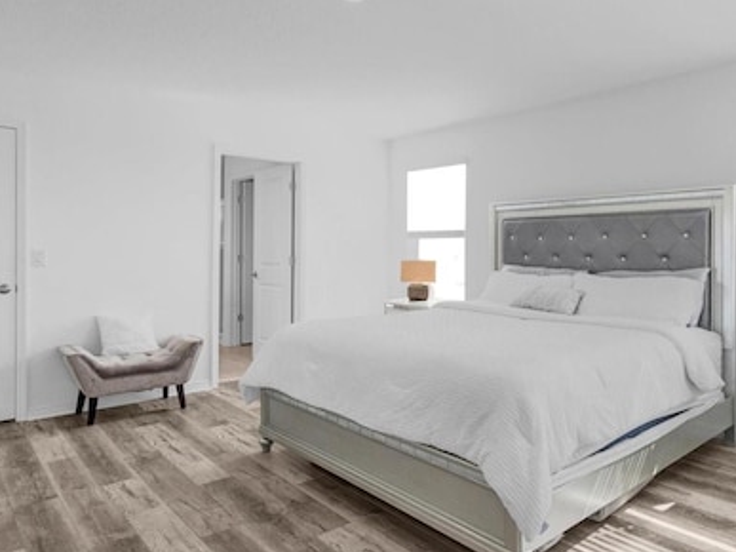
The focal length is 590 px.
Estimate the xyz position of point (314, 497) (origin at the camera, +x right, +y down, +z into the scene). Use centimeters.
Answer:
(-24, 105, 293)

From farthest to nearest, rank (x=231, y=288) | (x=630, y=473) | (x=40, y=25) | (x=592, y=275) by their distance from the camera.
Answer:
(x=231, y=288), (x=592, y=275), (x=40, y=25), (x=630, y=473)

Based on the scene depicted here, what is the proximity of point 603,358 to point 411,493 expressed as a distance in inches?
39.2

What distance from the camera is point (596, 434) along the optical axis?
2.26m

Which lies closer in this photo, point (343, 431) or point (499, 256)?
point (343, 431)

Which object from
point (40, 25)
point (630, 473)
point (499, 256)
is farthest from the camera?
point (499, 256)

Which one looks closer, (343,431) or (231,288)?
(343,431)

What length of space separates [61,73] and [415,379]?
11.2ft

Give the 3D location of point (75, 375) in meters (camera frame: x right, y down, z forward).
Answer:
(-1.89, 0.65, 4.22)

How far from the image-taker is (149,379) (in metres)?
4.36

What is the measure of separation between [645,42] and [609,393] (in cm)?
202

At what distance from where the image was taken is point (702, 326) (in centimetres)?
344

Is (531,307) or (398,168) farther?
(398,168)

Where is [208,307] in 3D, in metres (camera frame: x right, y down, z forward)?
(-1.28, 0.25, 5.10)

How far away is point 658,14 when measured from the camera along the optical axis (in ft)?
8.97

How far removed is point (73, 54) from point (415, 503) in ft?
10.9

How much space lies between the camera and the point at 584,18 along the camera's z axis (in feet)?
9.30

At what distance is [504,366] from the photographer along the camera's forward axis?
2.25 m

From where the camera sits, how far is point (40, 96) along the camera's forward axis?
14.3 feet

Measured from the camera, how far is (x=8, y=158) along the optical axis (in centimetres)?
428

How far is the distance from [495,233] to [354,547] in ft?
10.0

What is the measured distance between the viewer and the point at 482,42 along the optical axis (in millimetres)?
3259

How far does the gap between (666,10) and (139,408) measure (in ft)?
14.2
